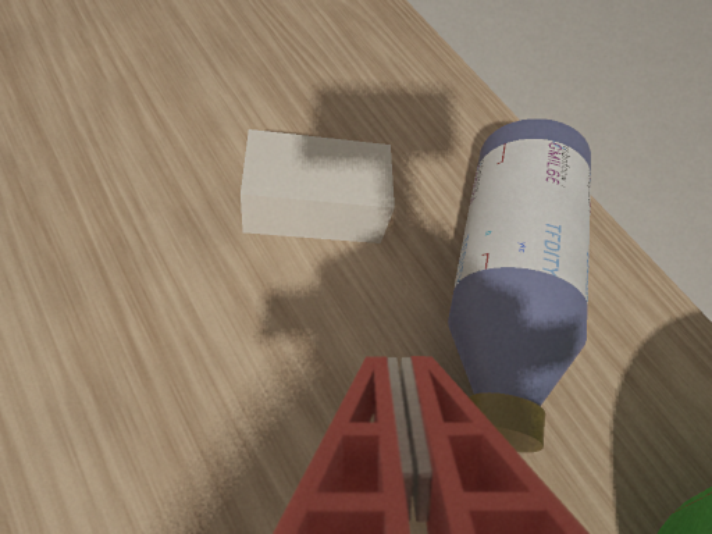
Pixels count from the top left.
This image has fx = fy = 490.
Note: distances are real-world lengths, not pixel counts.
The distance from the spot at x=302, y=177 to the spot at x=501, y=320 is 11.2 cm.
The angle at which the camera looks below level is 59°.
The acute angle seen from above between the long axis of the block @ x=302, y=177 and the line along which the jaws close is 0°.
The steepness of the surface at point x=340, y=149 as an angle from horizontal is 0°.
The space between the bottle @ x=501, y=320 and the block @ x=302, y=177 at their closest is 3.7 cm.
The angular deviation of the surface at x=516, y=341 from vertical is 57°.
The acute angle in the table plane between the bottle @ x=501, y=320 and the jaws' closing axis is 74°.
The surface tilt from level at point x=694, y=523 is 77°.
